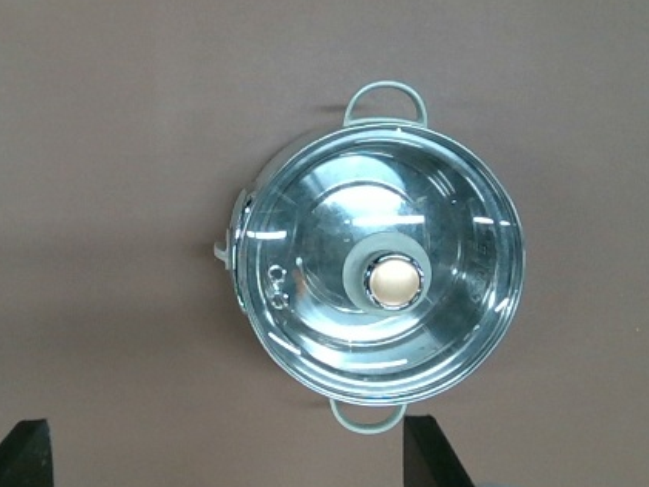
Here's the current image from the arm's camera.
Input: I want to know how far point (544, 436) is from the camera. Round it. Use a full sentence.
Output: The distance from the camera to point (544, 436) is 68 cm.
Input: I want to know how far point (235, 190) is from the camera. Round it. Use a full sentence.
Output: The distance from the camera to point (235, 190) is 61 cm.
Input: I want to know how far point (631, 235) is from the camera. Round it. Use a full sentence.
Output: The distance from the camera to point (631, 235) is 66 cm.
Input: I want to know how far point (218, 387) is from the camera. Round it. Use a full sentence.
Output: The distance from the camera to point (218, 387) is 64 cm.
Input: I want to know how far point (500, 322) is from the camera. Round it. Use a full sentence.
Output: The distance from the camera to point (500, 322) is 53 cm.
